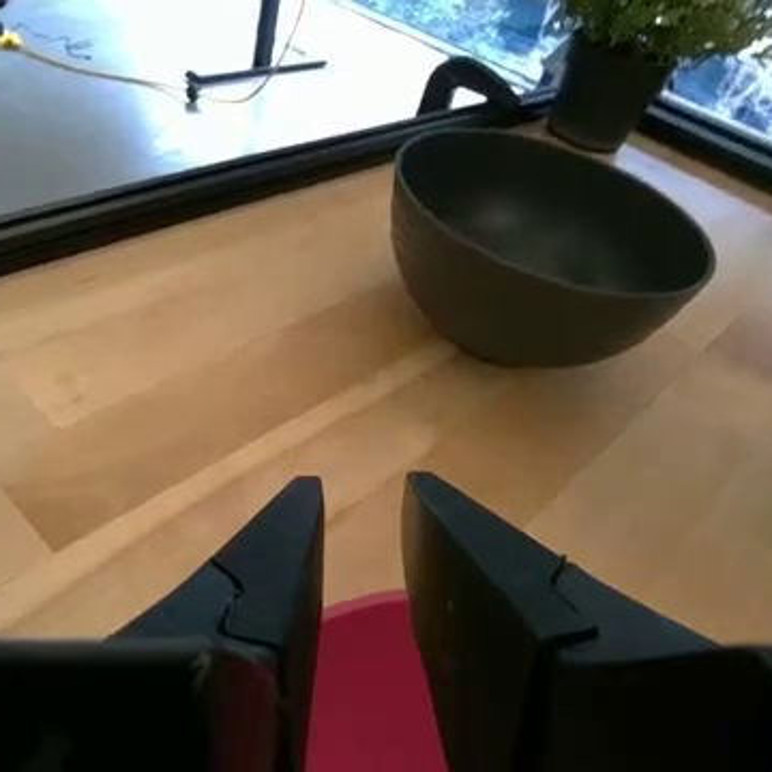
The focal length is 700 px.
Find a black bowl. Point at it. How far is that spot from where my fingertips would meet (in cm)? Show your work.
Where the fingertips would meet: at (353, 515), depth ≈ 11.0 cm
Black bowl: at (552, 258), depth ≈ 39.0 cm
Ahead = object depth - fingertip depth = 39.0 - 11.0 = 28.0 cm
Right of the fingertips ≈ 13.8 cm
Down from the fingertips ≈ -9.5 cm
Distance = √(ahead² + right² + down²) = √(28.0² + 13.8² + (-9.5)²) = 32.6 cm
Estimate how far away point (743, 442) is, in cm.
34.3
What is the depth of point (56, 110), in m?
2.297
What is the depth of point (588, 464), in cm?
31.0
